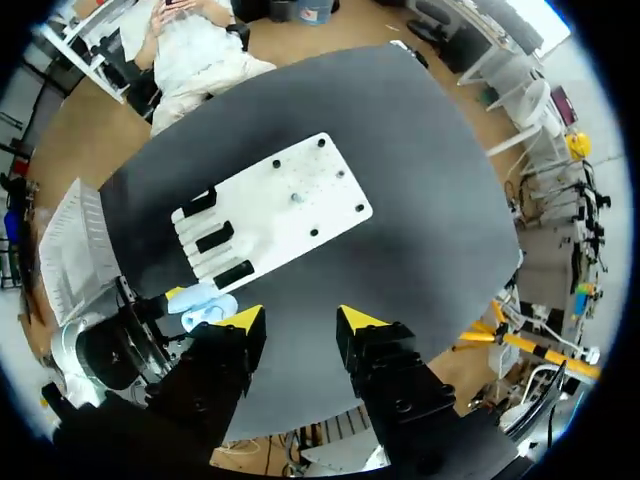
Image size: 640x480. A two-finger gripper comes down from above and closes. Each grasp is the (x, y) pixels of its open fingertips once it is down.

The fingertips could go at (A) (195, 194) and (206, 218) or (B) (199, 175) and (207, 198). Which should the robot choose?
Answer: A

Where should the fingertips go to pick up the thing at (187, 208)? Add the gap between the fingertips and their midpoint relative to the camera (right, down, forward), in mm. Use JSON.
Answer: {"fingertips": [[199, 192], [208, 216]], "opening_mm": 43, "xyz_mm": [-163, -46, 301]}

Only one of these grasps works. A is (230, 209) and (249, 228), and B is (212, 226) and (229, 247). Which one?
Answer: B

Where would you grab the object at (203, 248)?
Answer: [[213, 225], [225, 250]]

